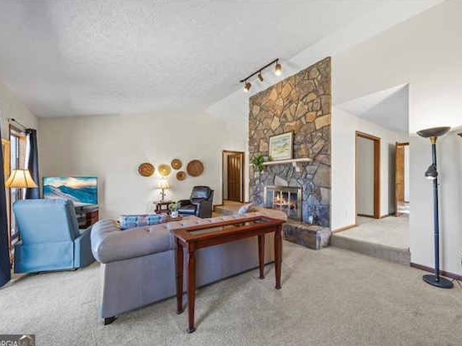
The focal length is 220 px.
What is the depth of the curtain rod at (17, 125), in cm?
342.8
